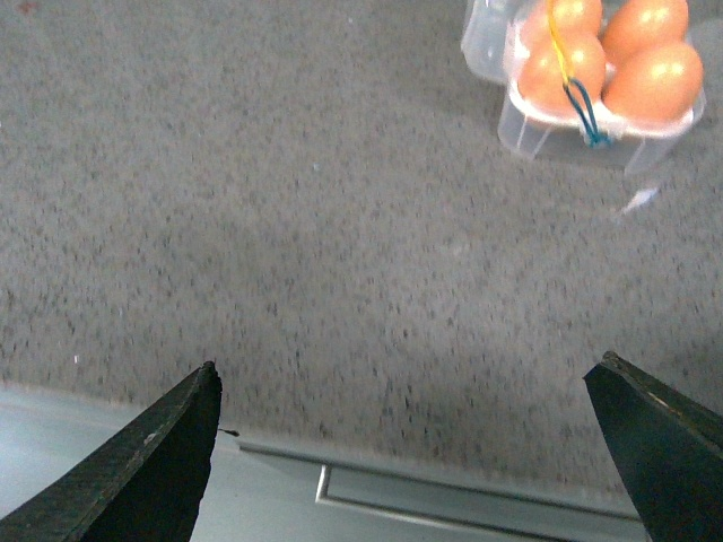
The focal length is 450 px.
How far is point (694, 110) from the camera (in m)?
0.23
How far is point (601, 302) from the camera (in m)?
0.22
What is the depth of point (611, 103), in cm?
23.3
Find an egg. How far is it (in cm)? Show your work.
Pixel: (656, 85)
Edge pixels: (629, 58), (686, 111)
Size in pixels = √((686 - 629)² + (111 - 58)²) = 78 px
Real size ≈ 3.9 cm
Distance = focal length × real size / size in pixels = 450 × 3.9 / 78 = 22.5 cm
